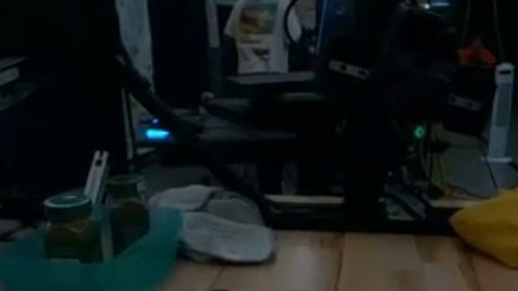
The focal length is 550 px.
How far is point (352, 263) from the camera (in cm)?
65.3
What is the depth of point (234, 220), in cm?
74.3
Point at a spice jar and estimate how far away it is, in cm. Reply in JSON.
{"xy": [73, 232], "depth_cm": 52.2}
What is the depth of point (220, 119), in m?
1.36
